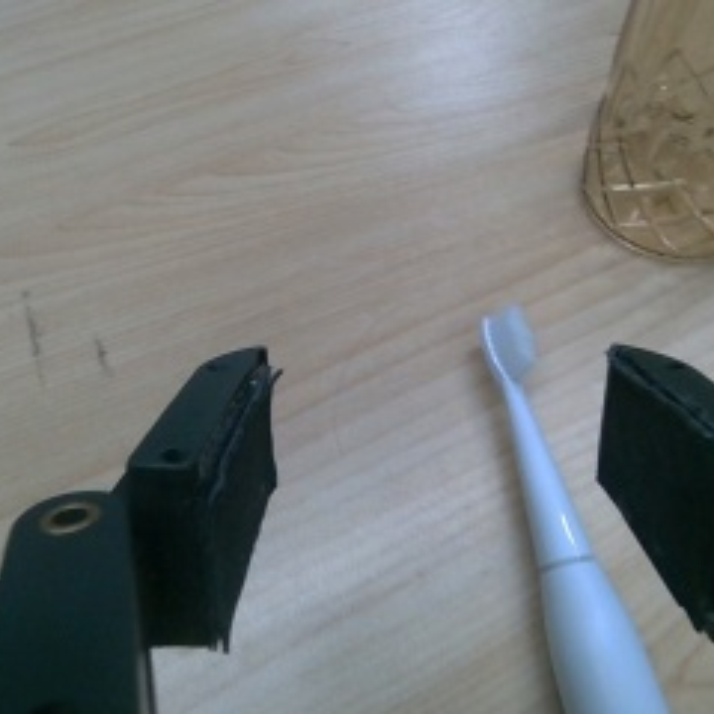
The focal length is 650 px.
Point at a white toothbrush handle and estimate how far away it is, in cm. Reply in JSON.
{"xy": [605, 679], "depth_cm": 15.5}
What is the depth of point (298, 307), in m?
0.231
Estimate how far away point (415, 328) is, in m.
0.227
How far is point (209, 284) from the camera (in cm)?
23.6
